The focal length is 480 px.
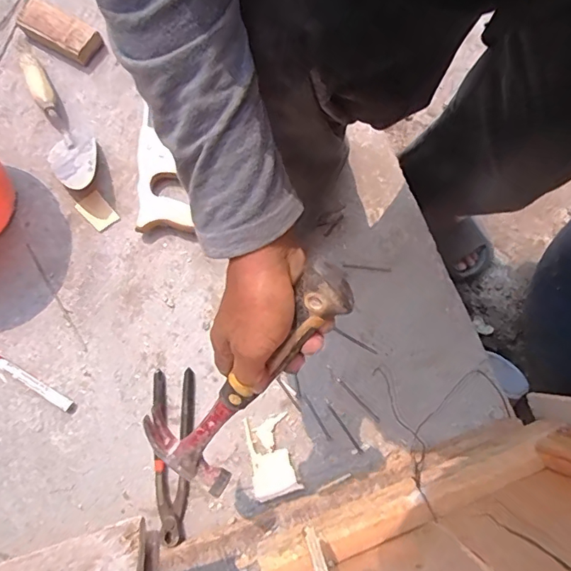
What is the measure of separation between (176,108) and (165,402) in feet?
1.664

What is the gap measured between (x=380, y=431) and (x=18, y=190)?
2.177ft

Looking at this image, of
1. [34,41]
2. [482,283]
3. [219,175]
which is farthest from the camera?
[482,283]

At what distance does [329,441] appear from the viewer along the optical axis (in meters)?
0.696

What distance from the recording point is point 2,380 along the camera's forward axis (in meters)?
0.700

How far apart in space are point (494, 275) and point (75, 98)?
0.933 m

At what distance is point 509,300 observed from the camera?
109.2 cm

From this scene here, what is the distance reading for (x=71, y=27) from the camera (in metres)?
0.767

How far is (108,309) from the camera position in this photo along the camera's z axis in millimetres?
725

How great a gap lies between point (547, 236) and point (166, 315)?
35.69 inches

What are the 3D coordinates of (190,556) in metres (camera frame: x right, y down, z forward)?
(-0.121, 0.343, 0.632)

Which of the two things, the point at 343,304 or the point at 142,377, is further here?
the point at 142,377

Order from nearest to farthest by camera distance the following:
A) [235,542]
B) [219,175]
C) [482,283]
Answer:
[219,175], [235,542], [482,283]

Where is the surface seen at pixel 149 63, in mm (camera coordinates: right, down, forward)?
(-76, -124, 264)

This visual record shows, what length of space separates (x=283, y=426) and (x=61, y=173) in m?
0.496

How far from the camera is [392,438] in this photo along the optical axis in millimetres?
694

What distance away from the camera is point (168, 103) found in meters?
0.282

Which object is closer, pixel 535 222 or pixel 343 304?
pixel 343 304

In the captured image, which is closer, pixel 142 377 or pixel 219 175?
pixel 219 175

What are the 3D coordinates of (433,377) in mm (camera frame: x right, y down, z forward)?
(213, 131, 706)

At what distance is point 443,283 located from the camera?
0.742 meters

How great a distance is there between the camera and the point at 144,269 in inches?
29.12

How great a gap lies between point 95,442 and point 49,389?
101 mm
